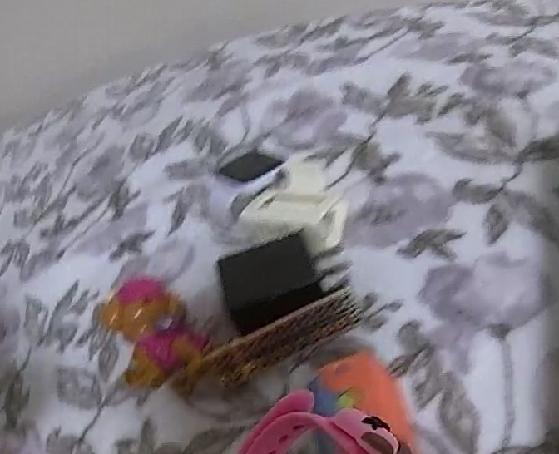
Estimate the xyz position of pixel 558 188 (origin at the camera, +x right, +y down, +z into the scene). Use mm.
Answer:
(157, -32, 266)

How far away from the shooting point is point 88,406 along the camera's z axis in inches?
11.31

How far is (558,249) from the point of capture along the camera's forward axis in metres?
0.239

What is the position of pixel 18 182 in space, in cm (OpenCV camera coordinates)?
(-30.9, -7.4, 56.5)

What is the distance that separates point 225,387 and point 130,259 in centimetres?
14.6

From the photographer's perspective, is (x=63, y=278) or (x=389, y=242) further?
(x=63, y=278)

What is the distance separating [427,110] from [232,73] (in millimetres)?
224

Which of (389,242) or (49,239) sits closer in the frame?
(389,242)

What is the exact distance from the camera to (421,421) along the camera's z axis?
207 mm

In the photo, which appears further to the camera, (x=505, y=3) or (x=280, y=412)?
(x=505, y=3)

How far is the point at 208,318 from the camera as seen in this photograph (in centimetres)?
29.4

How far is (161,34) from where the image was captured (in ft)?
1.923

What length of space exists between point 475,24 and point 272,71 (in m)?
0.187

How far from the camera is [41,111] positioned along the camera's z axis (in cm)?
71.3

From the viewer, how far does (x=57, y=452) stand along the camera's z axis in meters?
0.273

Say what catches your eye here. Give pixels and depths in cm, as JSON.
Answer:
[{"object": "black box", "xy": [273, 283], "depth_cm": 25.6}, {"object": "orange-and-blue case", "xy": [360, 392], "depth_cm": 20.5}, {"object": "pink toy pup", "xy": [152, 342], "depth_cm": 27.0}, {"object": "cream clip", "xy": [294, 209], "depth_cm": 28.9}]

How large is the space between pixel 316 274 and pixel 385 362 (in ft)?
0.181

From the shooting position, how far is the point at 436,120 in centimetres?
33.7
